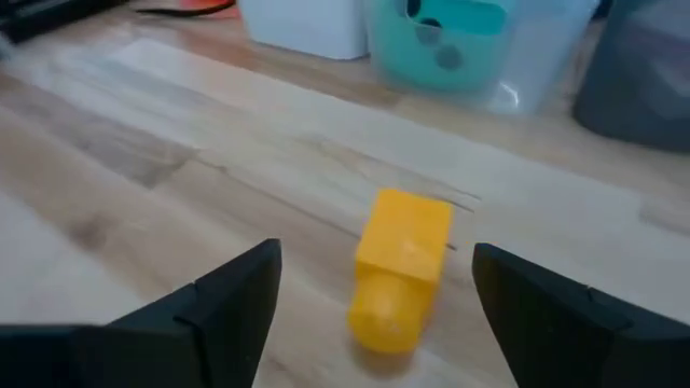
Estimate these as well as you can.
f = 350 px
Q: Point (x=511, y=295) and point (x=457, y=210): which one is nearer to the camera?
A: Looks like point (x=511, y=295).
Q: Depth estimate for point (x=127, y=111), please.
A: About 25.6 cm.
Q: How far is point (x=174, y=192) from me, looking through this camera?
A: 19.9 cm or so.
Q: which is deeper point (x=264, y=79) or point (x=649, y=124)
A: I'd go with point (x=264, y=79).
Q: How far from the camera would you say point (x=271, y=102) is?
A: Estimated at 25.5 cm.
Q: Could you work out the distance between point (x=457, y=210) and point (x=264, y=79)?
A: Around 18.5 cm.
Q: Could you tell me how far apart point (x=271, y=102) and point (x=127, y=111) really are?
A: Roughly 10.6 cm.
